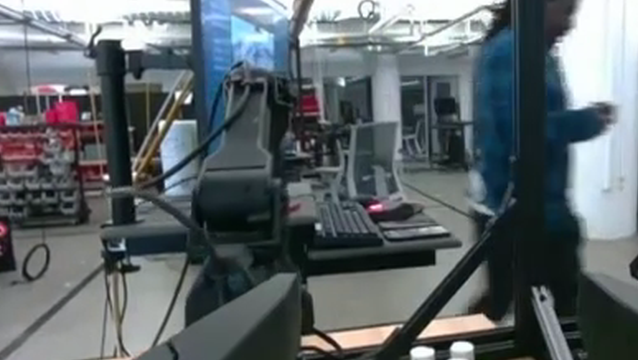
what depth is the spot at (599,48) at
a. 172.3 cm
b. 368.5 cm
b
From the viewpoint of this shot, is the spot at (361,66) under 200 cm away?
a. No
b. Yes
a
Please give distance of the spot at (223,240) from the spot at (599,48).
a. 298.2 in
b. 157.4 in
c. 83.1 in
b
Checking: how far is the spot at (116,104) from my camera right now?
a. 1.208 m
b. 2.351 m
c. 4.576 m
a
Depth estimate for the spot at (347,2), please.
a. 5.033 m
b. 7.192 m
a
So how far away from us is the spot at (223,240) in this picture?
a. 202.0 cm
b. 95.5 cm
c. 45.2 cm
c
